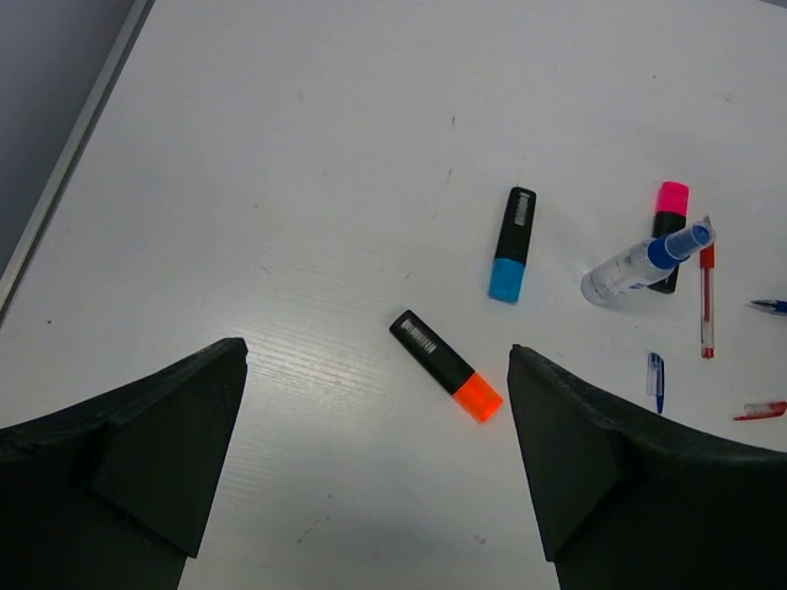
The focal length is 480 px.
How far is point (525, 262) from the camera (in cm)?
41.3
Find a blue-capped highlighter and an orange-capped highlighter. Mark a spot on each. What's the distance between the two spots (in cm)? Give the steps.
Blue-capped highlighter: pixel (513, 245), depth ≈ 40.8 cm
Orange-capped highlighter: pixel (448, 366), depth ≈ 37.5 cm
Difference across the image ≈ 11.4 cm
Depth difference = 40.8 − 37.5 = 3.3 cm
Total distance = √(difference across the image² + depth difference²) = √(11.4² + 3.3²) = 11.9 cm
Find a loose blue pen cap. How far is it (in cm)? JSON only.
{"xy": [656, 379], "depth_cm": 40.9}
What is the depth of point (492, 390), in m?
0.378
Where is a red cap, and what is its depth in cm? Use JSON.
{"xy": [763, 409], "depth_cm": 41.4}
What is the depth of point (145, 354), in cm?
36.4
